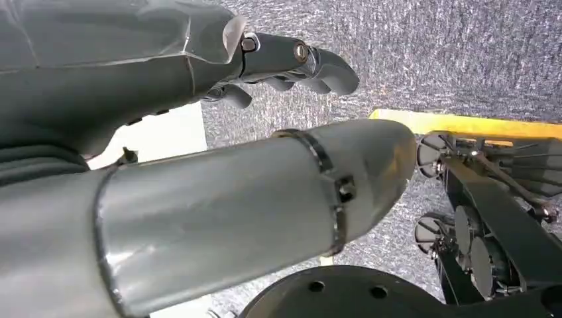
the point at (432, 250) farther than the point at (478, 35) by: 8.2 centimetres
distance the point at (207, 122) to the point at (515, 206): 95.5 centimetres
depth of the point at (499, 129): 48.2 centimetres
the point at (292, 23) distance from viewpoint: 70.8 centimetres
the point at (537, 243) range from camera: 24.3 centimetres
